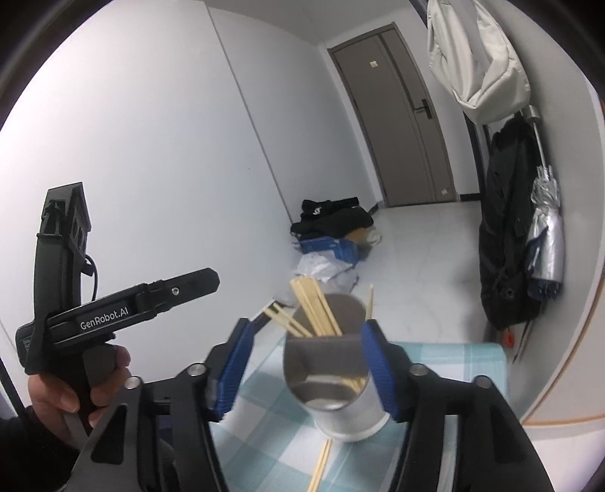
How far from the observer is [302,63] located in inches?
62.36

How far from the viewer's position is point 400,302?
1086 mm

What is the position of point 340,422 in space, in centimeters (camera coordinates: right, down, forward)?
(3.5, 17.9, 21.6)

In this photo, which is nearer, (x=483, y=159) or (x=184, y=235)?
(x=483, y=159)

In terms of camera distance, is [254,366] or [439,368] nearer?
[439,368]

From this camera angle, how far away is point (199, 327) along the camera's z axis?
40.24 inches

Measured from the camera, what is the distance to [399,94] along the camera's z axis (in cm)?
172.9

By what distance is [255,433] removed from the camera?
29.0 cm

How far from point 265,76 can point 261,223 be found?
1.14 metres

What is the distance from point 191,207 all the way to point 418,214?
6.334ft

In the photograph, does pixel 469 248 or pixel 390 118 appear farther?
pixel 390 118

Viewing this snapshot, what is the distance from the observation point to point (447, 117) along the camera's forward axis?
1.59 meters

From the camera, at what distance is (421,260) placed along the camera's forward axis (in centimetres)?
133.2

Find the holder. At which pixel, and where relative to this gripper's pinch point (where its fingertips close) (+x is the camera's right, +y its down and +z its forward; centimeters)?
(335, 386), offset (2.7, 9.4, 9.3)

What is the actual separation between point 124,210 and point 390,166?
93.96 inches

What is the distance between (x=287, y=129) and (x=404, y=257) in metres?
1.21

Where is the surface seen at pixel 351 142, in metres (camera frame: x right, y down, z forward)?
(0.428, -1.227, 2.142)

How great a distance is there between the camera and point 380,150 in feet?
7.24
